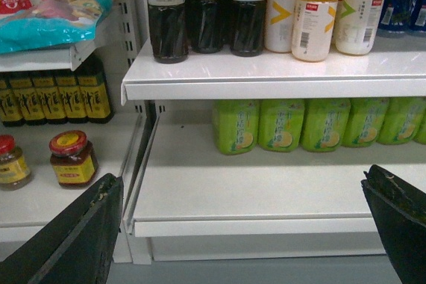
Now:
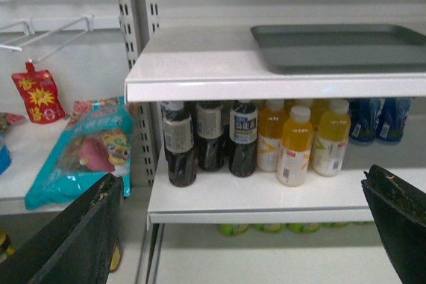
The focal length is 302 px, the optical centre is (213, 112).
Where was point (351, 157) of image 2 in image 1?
[380, 47]
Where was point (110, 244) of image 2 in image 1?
on the gripper
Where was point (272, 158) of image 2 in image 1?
[286, 30]
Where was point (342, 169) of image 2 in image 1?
[373, 49]
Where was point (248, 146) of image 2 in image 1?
[254, 8]
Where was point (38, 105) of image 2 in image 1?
out of view
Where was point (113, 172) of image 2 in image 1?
[76, 21]
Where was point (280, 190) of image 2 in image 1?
[297, 65]
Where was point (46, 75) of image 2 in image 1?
out of view
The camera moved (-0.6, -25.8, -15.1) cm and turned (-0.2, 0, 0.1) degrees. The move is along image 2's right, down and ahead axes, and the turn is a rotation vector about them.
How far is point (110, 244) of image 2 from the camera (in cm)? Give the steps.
Same point in image 1: it moves with the camera, so can't triangulate
Depth by eye ≈ 10.3 cm
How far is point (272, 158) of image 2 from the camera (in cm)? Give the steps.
Same point in image 1: (286, 30)
Lens distortion: small
Without the rotation = (286, 30) rotated by (0.2, 0, -0.1) degrees = (286, 29)
Parallax in y = 29 - 158 = -129 px
Pixels from centre = 29 - 112 = -83 px
Depth = (focal length · move down - pixels from centre · move ahead) / parallax = (302 · (-25.8) - (-83) · (-15.1)) / (-129) = (-7791.6 - 1253.3) / (-129) = -9044.9 / (-129) = 70.1 cm
